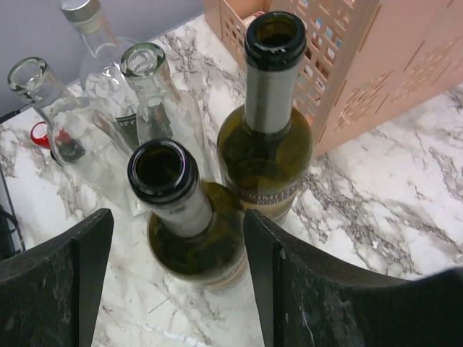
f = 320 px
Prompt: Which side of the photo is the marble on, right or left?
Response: right

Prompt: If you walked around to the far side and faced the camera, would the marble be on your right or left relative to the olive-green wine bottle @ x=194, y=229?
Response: left

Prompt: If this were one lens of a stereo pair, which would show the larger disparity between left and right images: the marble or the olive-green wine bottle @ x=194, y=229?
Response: the olive-green wine bottle

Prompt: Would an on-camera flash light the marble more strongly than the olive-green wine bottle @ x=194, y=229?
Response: no

